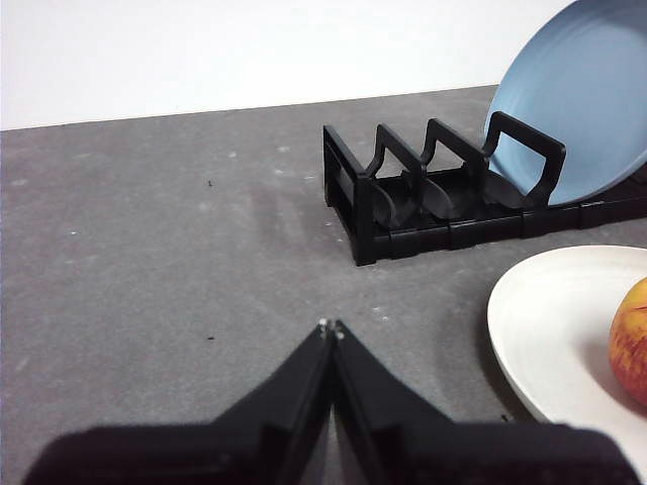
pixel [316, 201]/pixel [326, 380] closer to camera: Pixel [326, 380].
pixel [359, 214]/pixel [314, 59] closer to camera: Pixel [359, 214].
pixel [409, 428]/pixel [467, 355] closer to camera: Pixel [409, 428].
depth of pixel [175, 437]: 5.5cm.
